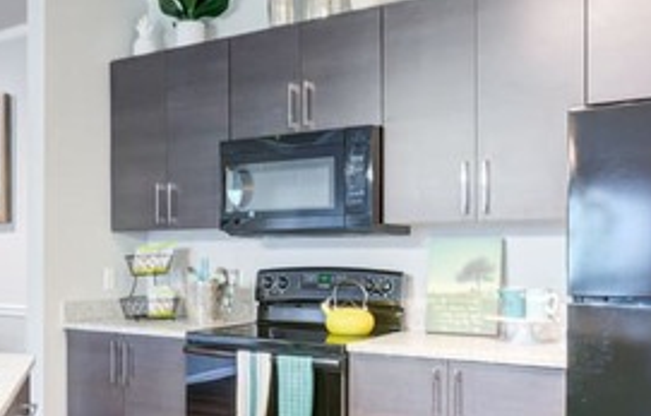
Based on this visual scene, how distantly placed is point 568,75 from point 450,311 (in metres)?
0.95

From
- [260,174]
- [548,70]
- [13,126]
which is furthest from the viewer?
[13,126]

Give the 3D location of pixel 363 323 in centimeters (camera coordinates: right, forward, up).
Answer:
(14, 306, -46)

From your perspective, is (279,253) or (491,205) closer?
(491,205)

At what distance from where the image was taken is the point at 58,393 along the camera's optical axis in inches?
134

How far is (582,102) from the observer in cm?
272

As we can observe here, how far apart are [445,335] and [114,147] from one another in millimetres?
1832

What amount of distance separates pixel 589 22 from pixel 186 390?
6.45ft

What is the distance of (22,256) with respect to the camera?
4.52 meters

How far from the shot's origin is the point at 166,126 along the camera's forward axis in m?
3.60

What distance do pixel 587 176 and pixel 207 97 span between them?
182 cm

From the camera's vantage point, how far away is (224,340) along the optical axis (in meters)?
2.95

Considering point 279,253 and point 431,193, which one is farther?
point 279,253

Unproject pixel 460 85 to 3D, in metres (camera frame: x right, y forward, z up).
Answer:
(0.46, 2.93, 0.42)

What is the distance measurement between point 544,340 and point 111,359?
5.85ft

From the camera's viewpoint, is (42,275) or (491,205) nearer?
(491,205)

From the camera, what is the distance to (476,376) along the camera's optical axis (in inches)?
99.8

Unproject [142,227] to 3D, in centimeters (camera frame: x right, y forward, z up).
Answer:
(-88, 366, -9)

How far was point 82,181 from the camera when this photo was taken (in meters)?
3.61

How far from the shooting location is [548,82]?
278 centimetres

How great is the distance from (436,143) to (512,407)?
39.8 inches

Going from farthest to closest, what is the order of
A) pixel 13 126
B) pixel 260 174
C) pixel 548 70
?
pixel 13 126, pixel 260 174, pixel 548 70

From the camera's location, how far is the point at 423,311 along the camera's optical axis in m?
3.23
